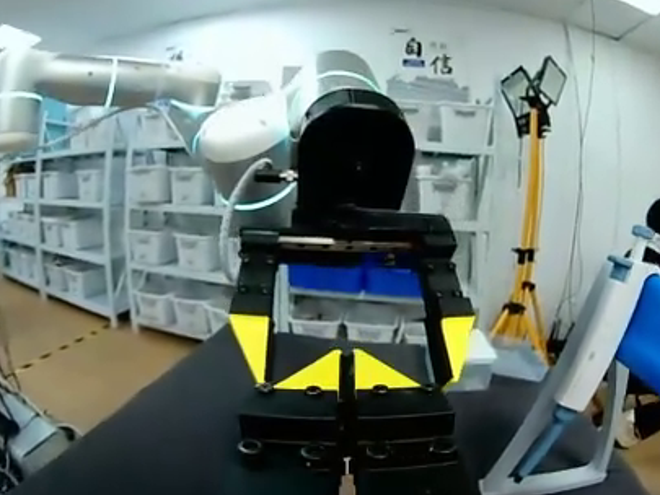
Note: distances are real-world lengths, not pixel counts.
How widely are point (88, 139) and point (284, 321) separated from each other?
2.096 metres

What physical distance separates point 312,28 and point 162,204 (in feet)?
5.528

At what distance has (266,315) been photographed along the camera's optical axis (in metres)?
0.163

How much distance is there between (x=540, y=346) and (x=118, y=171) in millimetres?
3181

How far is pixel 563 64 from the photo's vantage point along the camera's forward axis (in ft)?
6.259

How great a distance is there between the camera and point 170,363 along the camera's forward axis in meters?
1.870

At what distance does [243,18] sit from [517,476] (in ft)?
10.103

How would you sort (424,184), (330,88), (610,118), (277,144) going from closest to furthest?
(330,88), (277,144), (424,184), (610,118)

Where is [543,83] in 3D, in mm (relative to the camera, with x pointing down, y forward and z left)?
(-791, 1302, -1037)

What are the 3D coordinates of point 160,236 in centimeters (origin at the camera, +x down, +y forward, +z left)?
(-5.8, 208.7, 112.5)

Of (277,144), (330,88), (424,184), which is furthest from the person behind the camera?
(424,184)

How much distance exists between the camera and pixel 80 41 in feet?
7.986

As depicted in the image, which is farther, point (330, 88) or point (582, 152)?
point (582, 152)

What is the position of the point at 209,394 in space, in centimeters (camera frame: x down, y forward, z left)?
(22.9, 47.6, 18.8)

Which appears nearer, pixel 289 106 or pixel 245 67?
pixel 289 106

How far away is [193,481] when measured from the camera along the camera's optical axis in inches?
11.56

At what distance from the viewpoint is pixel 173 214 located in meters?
2.547

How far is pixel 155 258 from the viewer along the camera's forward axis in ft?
6.920

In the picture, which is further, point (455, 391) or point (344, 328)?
point (344, 328)

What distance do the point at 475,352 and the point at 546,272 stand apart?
2.102 meters

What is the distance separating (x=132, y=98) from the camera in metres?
0.542

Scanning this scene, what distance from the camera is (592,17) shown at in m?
1.607

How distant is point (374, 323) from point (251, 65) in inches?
81.97
